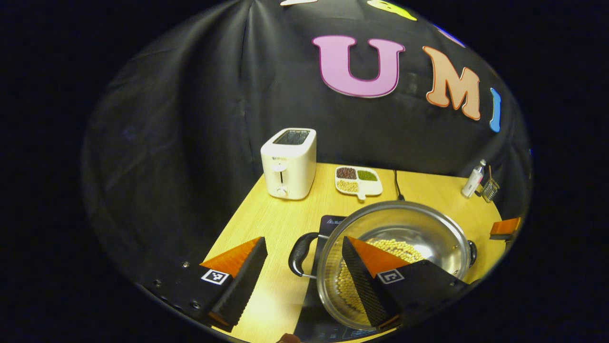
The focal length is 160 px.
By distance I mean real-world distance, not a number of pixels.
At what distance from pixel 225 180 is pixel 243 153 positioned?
15.8 centimetres

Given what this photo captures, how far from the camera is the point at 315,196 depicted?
0.44 metres

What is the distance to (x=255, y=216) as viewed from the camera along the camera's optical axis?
374mm

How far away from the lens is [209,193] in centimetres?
49.8

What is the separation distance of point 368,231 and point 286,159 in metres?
0.25

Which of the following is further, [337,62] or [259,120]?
[259,120]

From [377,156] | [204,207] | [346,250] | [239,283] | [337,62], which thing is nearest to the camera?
[239,283]

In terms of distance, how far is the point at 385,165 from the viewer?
56.4 centimetres

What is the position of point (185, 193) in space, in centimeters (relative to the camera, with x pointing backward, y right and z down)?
(-38.1, -38.8, 7.0)

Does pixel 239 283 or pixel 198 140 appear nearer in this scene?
pixel 239 283

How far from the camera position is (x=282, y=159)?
1.181 ft

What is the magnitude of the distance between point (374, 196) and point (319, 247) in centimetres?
26.8

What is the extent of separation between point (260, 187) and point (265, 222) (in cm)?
15.7

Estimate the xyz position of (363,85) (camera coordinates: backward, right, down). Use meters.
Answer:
(-0.404, 0.198, -0.342)

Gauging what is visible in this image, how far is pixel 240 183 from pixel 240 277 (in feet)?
2.15

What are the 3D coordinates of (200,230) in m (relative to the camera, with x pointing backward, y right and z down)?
(-0.442, -0.400, 0.243)

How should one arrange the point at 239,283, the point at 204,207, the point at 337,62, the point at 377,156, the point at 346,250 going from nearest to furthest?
the point at 239,283, the point at 346,250, the point at 337,62, the point at 204,207, the point at 377,156

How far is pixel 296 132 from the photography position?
1.608ft

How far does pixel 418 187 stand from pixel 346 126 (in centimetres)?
38.0

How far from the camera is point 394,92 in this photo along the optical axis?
37.9 centimetres

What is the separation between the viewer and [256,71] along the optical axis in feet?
1.43

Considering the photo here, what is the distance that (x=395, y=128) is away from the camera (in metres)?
0.46

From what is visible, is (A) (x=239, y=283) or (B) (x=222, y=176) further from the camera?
(B) (x=222, y=176)
